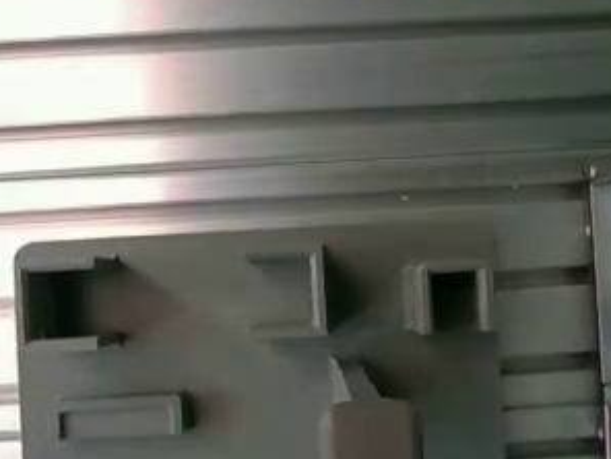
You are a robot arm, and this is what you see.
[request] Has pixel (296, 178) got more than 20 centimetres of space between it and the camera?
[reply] Yes.
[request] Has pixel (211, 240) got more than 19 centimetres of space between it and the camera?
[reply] Yes.
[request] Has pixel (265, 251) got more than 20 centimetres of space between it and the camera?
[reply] Yes.
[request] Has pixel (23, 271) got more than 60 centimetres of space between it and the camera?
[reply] No.
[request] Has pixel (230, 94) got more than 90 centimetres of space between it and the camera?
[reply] No.
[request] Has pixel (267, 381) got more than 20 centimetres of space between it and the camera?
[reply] Yes.
